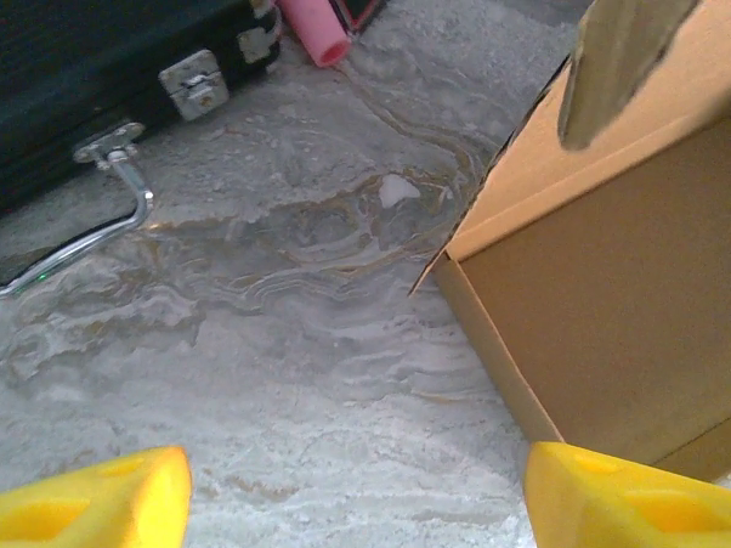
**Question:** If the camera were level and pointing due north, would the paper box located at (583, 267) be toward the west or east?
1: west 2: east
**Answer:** 2

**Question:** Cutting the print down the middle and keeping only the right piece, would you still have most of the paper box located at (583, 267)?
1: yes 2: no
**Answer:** 1

